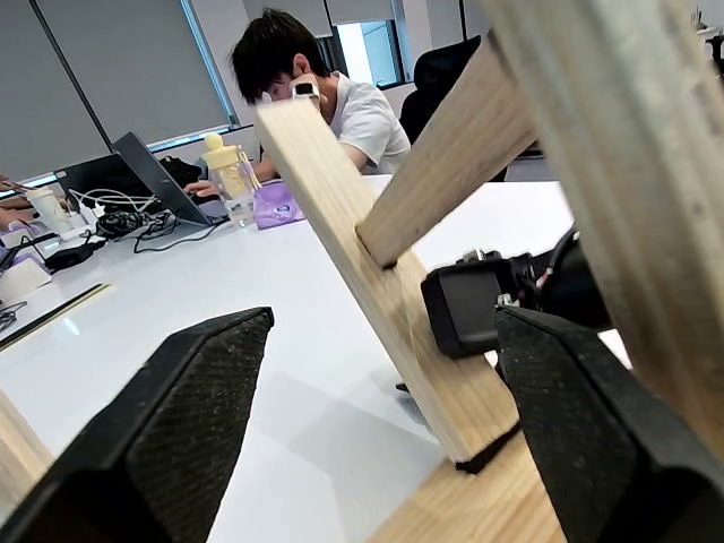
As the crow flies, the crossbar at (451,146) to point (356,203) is 75 mm.
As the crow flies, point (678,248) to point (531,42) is 48 mm.
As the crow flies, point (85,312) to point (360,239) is 553 mm.
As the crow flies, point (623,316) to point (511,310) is 24 mm.
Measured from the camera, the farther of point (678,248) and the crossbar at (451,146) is the crossbar at (451,146).
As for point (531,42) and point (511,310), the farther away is point (511,310).
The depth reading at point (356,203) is 174 mm.
